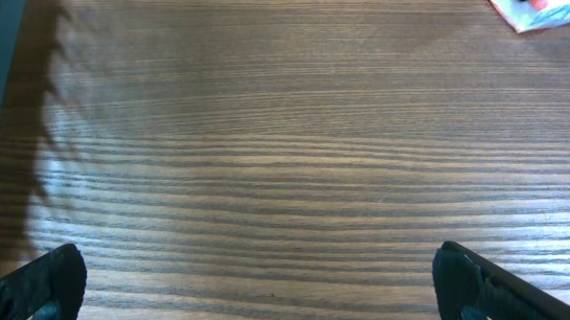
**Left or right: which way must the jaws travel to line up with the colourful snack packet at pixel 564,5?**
right

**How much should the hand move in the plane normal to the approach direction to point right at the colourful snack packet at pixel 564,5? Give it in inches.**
9.6in to the right, 2.0in up

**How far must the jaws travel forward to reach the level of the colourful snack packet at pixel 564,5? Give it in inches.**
8.8in

